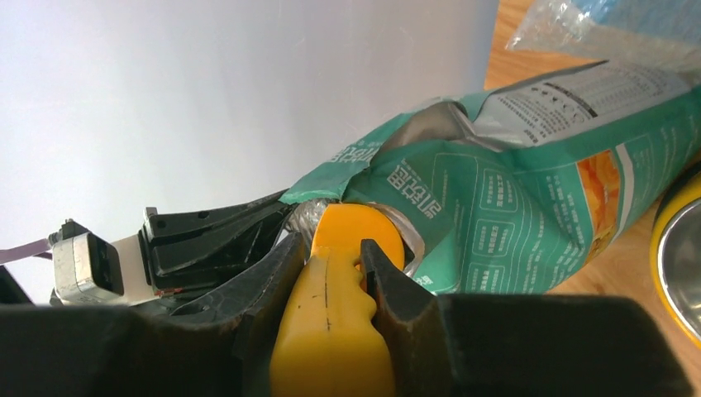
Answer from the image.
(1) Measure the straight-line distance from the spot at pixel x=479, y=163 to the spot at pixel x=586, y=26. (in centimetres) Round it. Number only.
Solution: 9
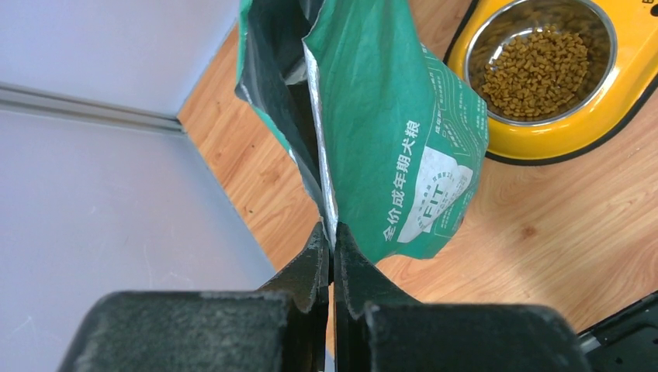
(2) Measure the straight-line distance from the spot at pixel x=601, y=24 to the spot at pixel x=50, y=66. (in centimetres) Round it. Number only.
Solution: 73
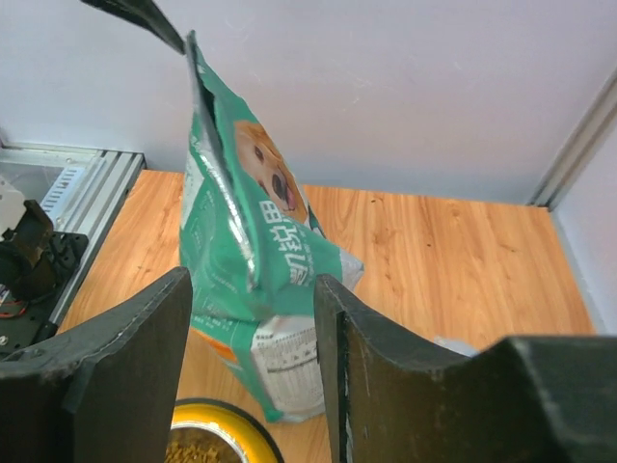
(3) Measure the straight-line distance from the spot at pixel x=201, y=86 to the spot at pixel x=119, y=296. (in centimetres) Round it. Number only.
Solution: 39
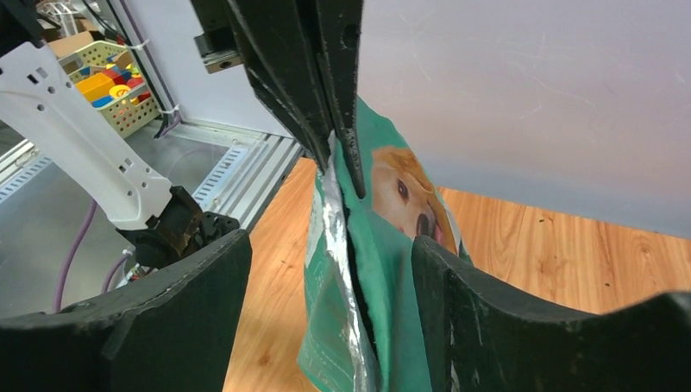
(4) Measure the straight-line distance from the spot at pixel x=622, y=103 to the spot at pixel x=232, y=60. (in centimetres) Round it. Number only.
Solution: 49
